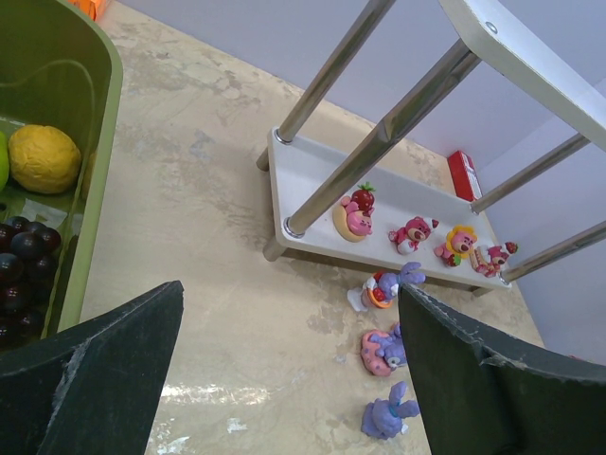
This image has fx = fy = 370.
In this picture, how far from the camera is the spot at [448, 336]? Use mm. 95 millimetres
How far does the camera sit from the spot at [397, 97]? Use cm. 82.6 centimetres
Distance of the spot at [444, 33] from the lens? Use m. 0.711 metres
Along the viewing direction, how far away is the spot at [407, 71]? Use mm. 774 millimetres
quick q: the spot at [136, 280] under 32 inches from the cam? yes
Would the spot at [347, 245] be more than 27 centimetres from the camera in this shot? yes
